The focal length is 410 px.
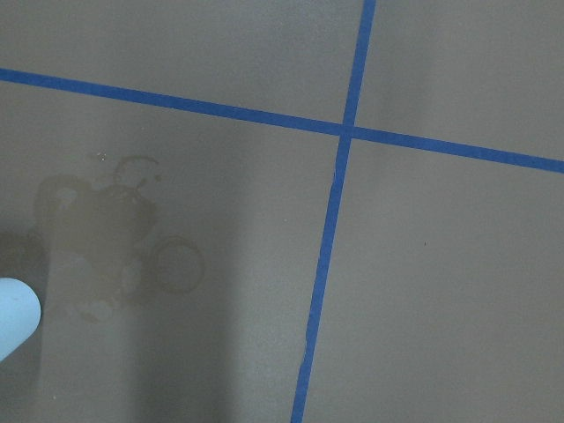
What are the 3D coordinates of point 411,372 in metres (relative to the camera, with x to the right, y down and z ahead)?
(0.114, 0.143, 0.358)

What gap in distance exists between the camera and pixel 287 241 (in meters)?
0.351

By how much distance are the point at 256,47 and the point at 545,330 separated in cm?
35.2

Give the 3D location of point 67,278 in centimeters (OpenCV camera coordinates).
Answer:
(-18.7, 5.9, 35.3)

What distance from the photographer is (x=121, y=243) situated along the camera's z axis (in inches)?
13.81

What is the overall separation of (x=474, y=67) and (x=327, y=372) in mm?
291

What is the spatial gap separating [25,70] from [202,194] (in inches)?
7.15

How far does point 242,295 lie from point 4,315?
18.0 cm

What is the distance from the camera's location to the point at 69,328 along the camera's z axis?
1.167ft

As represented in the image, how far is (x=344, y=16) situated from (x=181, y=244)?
0.778ft

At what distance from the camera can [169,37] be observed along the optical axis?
13.41 inches

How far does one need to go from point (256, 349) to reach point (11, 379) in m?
0.220

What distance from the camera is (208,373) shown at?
35.8cm

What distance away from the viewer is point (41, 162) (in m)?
0.347

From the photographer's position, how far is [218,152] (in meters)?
0.346

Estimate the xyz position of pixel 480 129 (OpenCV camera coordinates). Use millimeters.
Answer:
(169, -68, 345)

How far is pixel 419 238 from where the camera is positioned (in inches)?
13.82

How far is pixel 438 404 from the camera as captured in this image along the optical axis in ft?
1.182
